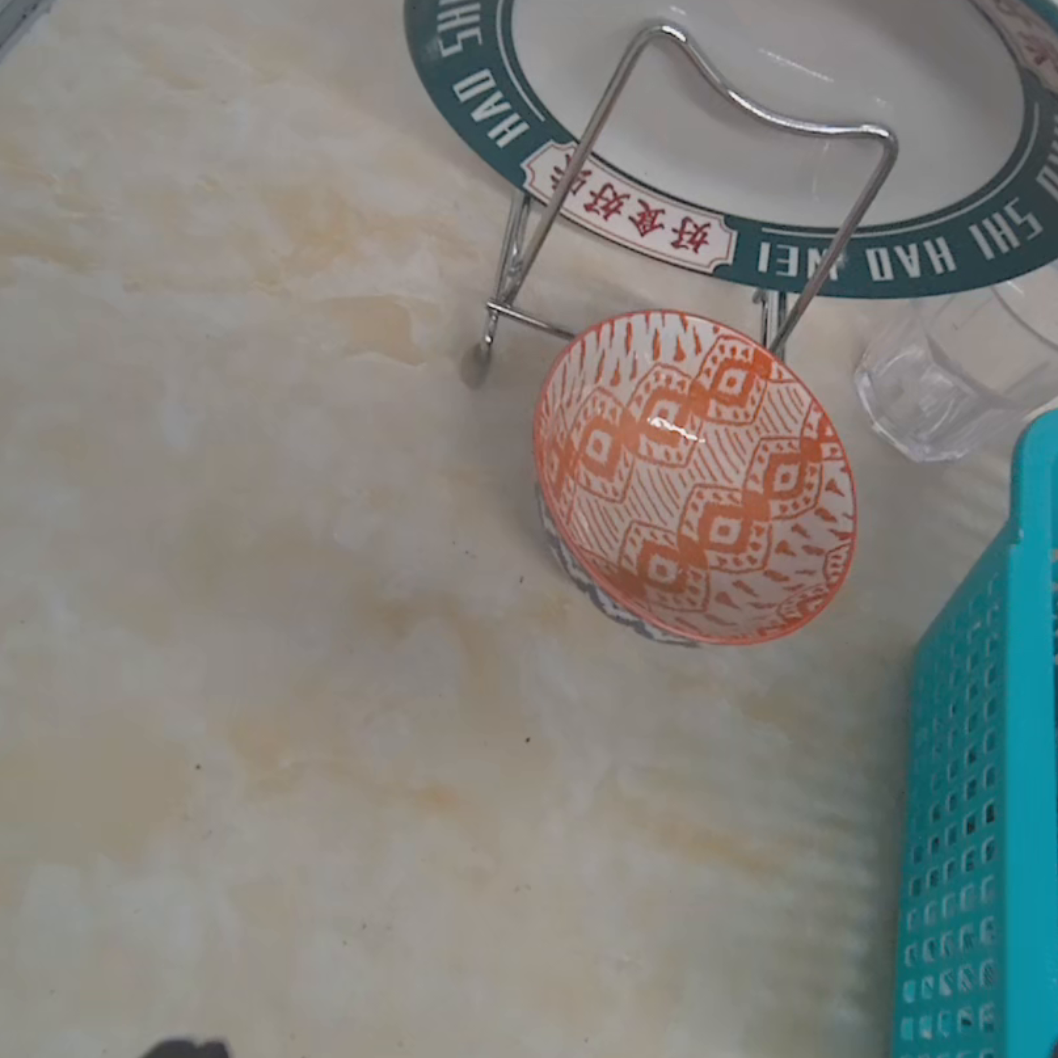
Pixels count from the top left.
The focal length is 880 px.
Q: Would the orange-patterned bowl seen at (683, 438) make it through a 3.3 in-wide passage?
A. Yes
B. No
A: B
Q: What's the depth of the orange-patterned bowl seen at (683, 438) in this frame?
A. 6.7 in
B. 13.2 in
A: B
